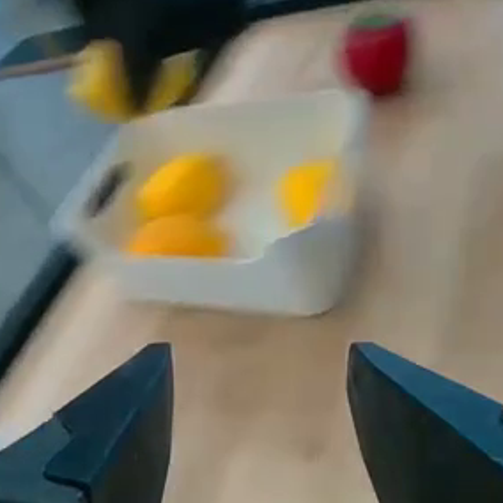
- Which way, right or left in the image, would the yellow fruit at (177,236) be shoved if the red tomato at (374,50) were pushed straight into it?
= left
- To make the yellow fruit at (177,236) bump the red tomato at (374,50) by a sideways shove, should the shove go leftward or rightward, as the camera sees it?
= rightward
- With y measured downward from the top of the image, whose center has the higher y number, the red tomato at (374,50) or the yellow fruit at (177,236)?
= the yellow fruit
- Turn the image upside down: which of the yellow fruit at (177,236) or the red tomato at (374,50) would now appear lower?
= the red tomato
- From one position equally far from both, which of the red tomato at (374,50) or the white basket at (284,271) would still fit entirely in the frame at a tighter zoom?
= the red tomato
